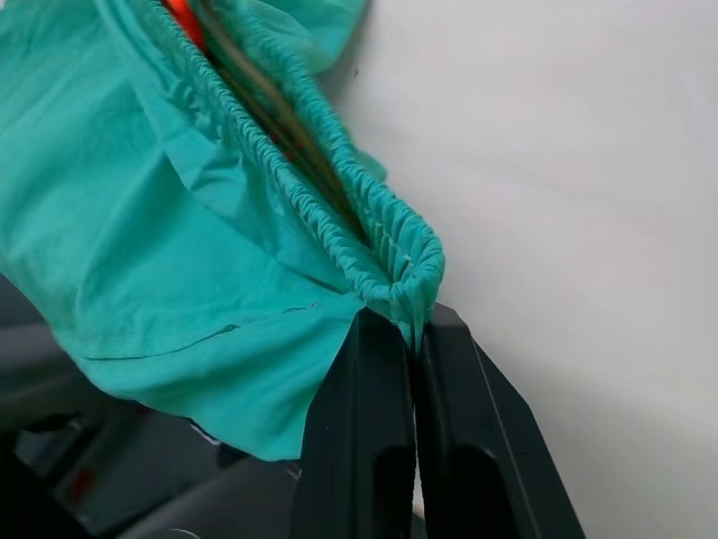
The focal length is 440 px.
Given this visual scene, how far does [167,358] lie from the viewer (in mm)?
130

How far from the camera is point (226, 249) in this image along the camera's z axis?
5.63 inches

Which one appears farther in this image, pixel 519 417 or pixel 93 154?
pixel 93 154

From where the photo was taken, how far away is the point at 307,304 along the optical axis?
122 millimetres

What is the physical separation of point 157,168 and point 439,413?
0.137 metres

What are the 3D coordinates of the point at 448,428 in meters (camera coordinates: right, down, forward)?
(0.013, 0.022, 0.062)

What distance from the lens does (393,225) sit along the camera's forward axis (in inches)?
3.30

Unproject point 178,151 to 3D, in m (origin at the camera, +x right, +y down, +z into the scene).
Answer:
(-0.060, -0.040, 0.151)

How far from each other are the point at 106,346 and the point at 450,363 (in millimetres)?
119

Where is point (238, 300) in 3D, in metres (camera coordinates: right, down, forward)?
(-0.035, 0.009, 0.133)

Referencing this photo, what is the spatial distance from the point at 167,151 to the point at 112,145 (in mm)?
38

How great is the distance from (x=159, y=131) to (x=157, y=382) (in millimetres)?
87

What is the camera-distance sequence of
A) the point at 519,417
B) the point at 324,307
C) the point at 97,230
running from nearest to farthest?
the point at 519,417, the point at 324,307, the point at 97,230

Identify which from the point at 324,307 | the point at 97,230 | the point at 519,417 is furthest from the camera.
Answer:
the point at 97,230

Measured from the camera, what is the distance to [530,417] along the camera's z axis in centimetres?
6.5

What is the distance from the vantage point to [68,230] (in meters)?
0.167

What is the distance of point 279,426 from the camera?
0.114m

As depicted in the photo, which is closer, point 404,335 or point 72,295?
point 404,335

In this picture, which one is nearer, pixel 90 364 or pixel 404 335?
pixel 404 335

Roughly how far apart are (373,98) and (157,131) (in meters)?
0.107

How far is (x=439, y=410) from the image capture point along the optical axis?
64 millimetres

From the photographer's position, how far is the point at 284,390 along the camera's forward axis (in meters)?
0.114

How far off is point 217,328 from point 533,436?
0.093m
